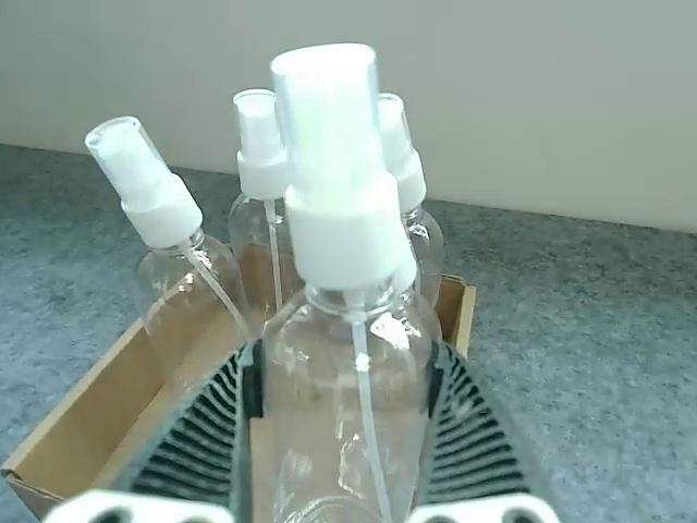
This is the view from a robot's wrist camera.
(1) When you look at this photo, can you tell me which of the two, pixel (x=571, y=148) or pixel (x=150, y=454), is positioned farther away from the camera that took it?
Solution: pixel (x=571, y=148)
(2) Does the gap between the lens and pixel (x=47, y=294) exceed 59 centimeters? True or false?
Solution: false
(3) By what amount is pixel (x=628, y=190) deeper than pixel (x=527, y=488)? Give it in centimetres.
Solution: ~29.1 centimeters
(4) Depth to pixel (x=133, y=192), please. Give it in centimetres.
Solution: ~15.9 centimeters
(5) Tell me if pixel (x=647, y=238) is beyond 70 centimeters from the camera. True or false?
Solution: false
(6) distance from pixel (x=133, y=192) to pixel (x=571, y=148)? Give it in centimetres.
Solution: ~31.4 centimeters
